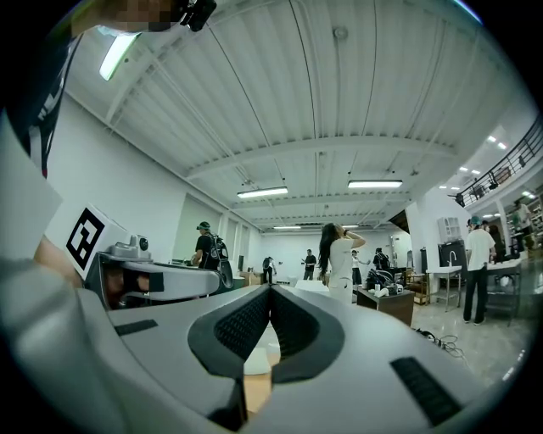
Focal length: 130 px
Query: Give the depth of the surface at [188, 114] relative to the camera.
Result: 1.24 meters
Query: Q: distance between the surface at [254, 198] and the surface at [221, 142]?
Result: 1.99 meters
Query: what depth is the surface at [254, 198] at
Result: 3.63 meters
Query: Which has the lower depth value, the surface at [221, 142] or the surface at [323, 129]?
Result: The surface at [323, 129]
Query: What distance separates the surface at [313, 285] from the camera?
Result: 2.83 meters
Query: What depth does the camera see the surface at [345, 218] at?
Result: 4.34 meters
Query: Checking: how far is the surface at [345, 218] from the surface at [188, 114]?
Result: 5.15 meters
